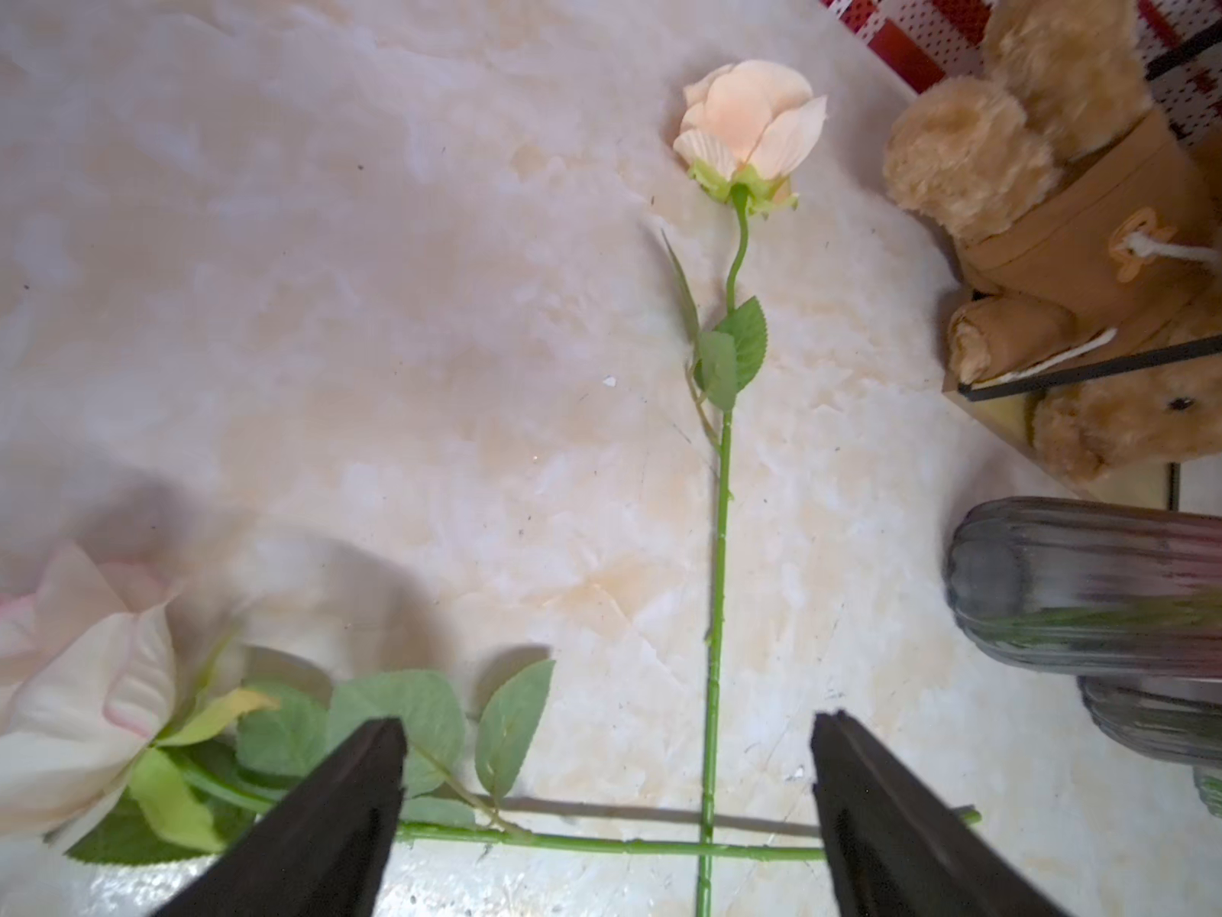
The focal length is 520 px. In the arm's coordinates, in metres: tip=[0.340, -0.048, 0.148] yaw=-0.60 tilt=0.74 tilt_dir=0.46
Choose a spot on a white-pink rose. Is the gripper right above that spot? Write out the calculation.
White-pink rose: pixel (47, 714)
Where the gripper would land: (472, 630)
Gap right in the image ≈ -0.117 m
Gap up in the image ≈ -0.006 m
Image right, in the arm's axes = (cos(yaw), sin(yaw)) = (cos(-0.60), sin(-0.60)) = (0.825, -0.565)
Image up, in the arm's axes = (-sin(yaw), cos(yaw)) = (0.565, 0.825)
Move = gap right × image right + gap up × image up = -0.117 × (0.825, -0.565) + (-0.006) × (0.565, 0.825) = (-0.100, 0.061) m
Target = tip + move = (0.340, -0.048) + (-0.100, 0.061) = (0.240, 0.013) m
Distance to move = √((-0.100)² + 0.061²) = 0.117 m
Lined up (within 0.02 m)? 0.117 ≥ 0.02, so no
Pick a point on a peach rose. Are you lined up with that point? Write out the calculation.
Peach rose: pixel (751, 131)
Where the gripper would land: (472, 630)
Gap right in the image ≈ 0.126 m
Gap up in the image ≈ 0.232 m
Image right, in the arm's axes = (cos(yaw), sin(yaw)) = (cos(-0.60), sin(-0.60)) = (0.825, -0.565)
Image up, in the arm's axes = (-sin(yaw), cos(yaw)) = (0.565, 0.825)
Move = gap right × image right + gap up × image up = 0.126 × (0.825, -0.565) + 0.232 × (0.565, 0.825) = (0.235, 0.120) m
Target = tip + move = (0.340, -0.048) + (0.235, 0.120) = (0.575, 0.072) m
Distance to move = √(0.235² + 0.120²) = 0.264 m
Lined up (within 0.02 m)? 0.264 ≥ 0.02, so no
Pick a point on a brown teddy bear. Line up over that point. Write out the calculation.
Brown teddy bear: pixel (1069, 238)
Where the gripper would land: (472, 630)
Gap right in the image ≈ 0.327 m
Gap up in the image ≈ 0.201 m
Image right, in the arm's axes = (cos(yaw), sin(yaw)) = (cos(-0.60), sin(-0.60)) = (0.825, -0.565)
Image up, in the arm's axes = (-sin(yaw), cos(yaw)) = (0.565, 0.825)
Move = gap right × image right + gap up × image up = 0.327 × (0.825, -0.565) + 0.201 × (0.565, 0.825) = (0.383, -0.019) m
Target = tip + move = (0.340, -0.048) + (0.383, -0.019) = (0.723, -0.067) m
Distance to move = √(0.383² + (-0.019)²) = 0.383 m
Lined up to begin with (within 0.02 m)? 0.383 ≥ 0.02, so no
